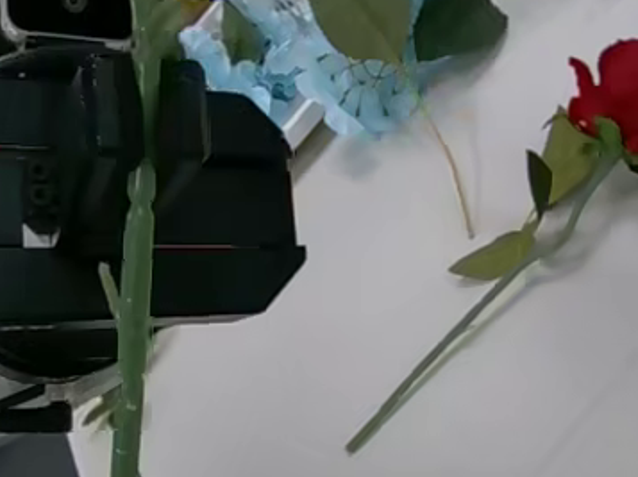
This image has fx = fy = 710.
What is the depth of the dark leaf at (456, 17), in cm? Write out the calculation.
True size: about 7.6 cm
Opposite edges: (416, 25), (499, 10)
Apparent size = sqrt((499 - 416)^2 + (25 - 10)^2) = 84 px
Distance from the camera = focal length * true size / apparent size = 710 * 7.6 / 84 = 64.2 cm
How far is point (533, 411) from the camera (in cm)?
38.7
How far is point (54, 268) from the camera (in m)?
0.180
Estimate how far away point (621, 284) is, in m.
0.393
